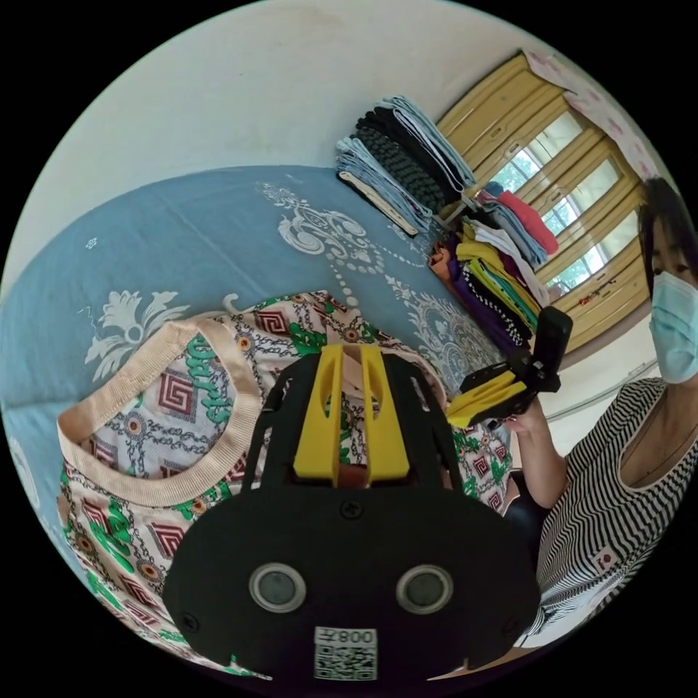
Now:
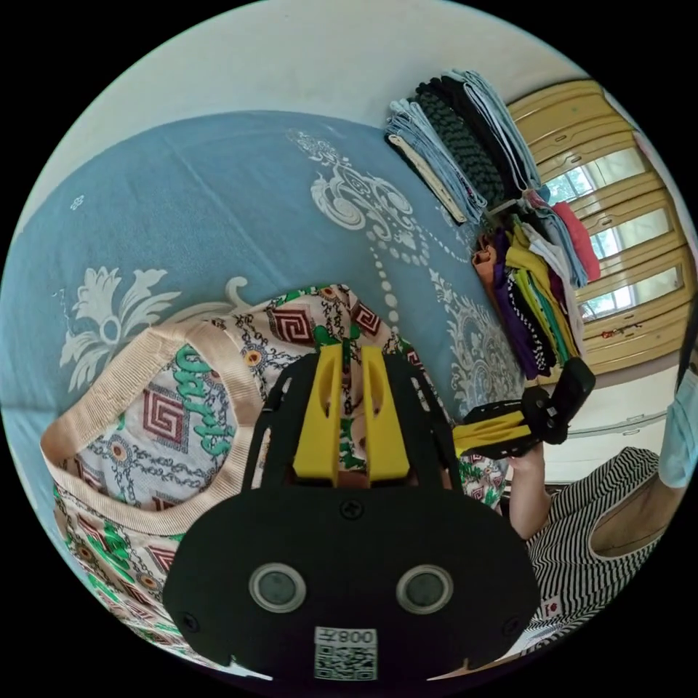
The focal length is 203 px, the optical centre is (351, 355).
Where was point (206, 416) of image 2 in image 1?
[211, 391]
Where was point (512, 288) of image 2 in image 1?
[470, 278]
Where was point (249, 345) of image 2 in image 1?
[240, 333]
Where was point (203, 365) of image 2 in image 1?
[208, 353]
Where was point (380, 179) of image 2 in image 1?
[335, 212]
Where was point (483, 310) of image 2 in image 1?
[446, 303]
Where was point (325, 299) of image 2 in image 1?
[295, 303]
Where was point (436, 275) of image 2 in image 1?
[392, 279]
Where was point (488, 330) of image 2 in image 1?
[454, 318]
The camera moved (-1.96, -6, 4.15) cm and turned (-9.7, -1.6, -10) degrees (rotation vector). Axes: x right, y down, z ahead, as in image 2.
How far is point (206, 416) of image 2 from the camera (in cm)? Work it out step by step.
Match in image 1: (211, 391)
Lens distortion: too large to triangulate
Depth ≈ 11.9 cm
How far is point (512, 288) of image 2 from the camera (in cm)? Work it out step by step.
Match in image 1: (470, 278)
Lens distortion: too large to triangulate
Depth ≈ 37.5 cm
